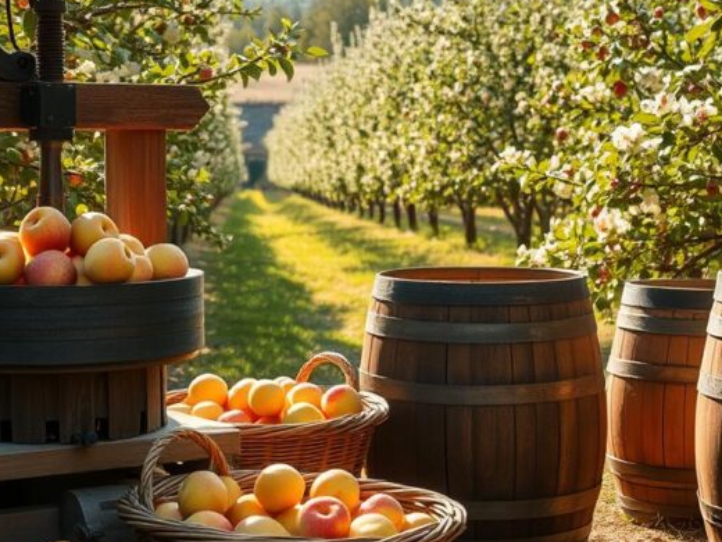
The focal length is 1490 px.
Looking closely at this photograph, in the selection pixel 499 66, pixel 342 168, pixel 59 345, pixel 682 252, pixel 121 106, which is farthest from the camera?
pixel 342 168

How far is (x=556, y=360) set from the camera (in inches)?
198

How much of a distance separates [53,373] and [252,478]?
2.44ft

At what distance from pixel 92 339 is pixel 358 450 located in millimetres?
1237

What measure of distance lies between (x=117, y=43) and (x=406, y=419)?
3315 millimetres

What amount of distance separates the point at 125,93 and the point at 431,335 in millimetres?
1299

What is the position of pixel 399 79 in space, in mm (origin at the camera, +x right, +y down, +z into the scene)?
(701, -3494, 27315)

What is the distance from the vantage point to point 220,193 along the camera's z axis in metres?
32.5

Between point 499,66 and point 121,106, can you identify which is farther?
point 499,66

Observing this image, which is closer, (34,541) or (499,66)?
(34,541)

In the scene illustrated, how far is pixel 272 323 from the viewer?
14.3 meters

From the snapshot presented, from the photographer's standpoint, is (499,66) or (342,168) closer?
(499,66)

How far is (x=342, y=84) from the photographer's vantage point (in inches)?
1523

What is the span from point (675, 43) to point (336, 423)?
13.7ft

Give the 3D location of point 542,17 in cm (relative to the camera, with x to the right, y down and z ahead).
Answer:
(240, -337, 1972)

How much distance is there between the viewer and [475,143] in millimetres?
20043

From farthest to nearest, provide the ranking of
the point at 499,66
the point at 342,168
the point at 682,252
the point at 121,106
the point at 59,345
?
the point at 342,168, the point at 499,66, the point at 682,252, the point at 121,106, the point at 59,345

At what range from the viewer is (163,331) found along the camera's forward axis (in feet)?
14.4

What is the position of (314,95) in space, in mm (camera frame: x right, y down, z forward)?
(-1532, -5817, 49605)

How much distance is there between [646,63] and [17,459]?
16.4 feet

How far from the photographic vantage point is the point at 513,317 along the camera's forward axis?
5.02m

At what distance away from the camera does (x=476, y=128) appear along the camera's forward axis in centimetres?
1998

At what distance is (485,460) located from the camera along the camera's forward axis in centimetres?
506
